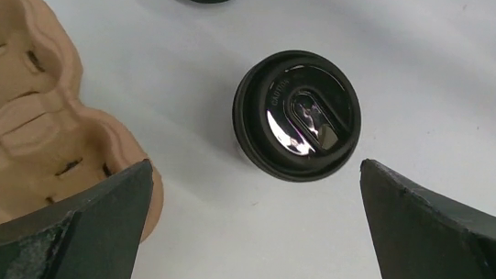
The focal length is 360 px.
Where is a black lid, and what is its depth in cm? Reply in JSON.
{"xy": [297, 115], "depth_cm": 22.7}
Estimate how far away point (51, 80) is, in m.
0.274
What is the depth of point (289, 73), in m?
0.229
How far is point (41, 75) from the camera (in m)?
0.277
